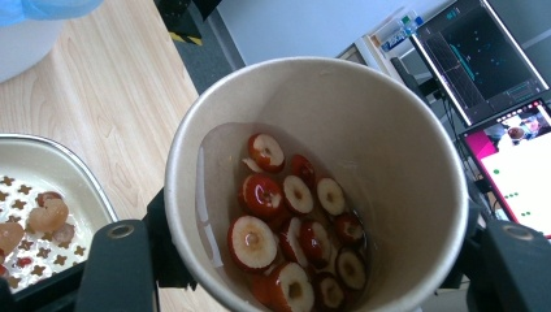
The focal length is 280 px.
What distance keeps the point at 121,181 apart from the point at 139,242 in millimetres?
332

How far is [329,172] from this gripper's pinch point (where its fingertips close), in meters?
0.018

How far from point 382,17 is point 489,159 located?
2.876ft

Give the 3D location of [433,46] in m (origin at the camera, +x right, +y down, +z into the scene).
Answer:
(0.841, -0.582, 1.486)

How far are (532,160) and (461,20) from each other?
2.486 ft

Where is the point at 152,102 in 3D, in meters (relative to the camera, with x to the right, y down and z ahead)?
(-0.192, -0.085, 0.442)

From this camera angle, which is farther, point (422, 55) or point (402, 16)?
point (422, 55)

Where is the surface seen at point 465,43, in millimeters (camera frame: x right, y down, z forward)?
(963, -566, 1410)

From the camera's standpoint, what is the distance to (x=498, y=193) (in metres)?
1.387

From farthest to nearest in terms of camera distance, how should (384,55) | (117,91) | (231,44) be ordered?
1. (231,44)
2. (384,55)
3. (117,91)

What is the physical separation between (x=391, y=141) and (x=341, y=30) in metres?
1.445

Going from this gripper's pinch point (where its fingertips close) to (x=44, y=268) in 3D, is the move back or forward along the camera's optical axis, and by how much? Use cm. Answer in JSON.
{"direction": "forward", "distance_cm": 7.3}

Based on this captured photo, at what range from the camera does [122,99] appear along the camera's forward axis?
40.6 cm

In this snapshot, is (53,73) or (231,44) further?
(231,44)

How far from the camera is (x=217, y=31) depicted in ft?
5.899

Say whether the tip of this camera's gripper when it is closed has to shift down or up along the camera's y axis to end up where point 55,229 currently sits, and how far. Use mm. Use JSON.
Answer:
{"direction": "down", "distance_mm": 44}

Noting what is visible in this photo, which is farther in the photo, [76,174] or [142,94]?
[142,94]

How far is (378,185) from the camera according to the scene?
0.331 feet

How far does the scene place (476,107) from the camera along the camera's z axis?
4.637 feet

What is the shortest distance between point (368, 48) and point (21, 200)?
136.6 cm

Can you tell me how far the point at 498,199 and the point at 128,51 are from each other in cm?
168.4

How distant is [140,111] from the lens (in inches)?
16.52

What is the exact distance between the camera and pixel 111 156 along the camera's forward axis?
356 mm

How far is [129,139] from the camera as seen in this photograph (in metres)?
0.385

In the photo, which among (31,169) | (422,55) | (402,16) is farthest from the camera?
(422,55)

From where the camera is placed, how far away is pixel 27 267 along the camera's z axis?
180 mm

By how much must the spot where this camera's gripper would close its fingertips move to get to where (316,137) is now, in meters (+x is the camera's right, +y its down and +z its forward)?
(0.008, -0.014, 0.004)
